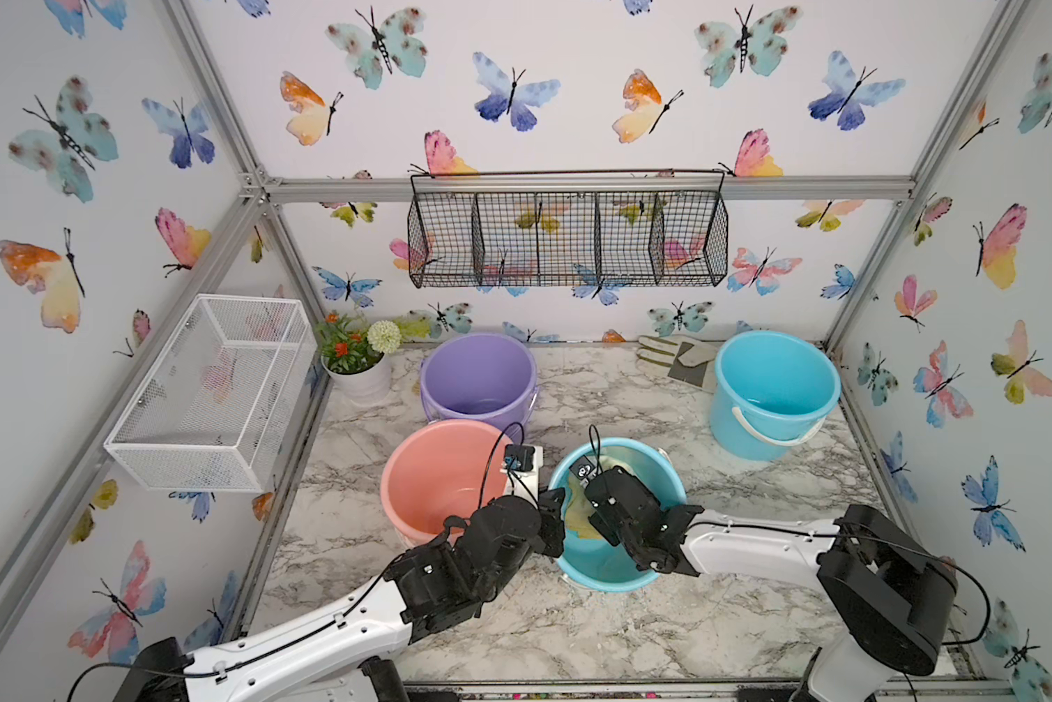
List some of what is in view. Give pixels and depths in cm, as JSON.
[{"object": "potted flower plant", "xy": [354, 356], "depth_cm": 102.0}]
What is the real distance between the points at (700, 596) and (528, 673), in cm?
30.4
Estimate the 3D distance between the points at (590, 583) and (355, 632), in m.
0.338
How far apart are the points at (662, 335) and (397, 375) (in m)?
0.624
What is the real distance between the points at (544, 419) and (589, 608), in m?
0.395
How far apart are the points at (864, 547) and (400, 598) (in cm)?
46.1
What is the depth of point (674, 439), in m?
1.075
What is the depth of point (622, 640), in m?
0.828
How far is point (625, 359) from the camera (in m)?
1.216
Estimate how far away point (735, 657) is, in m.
0.810
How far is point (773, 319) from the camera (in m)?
1.217
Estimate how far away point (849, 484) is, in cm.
100.6
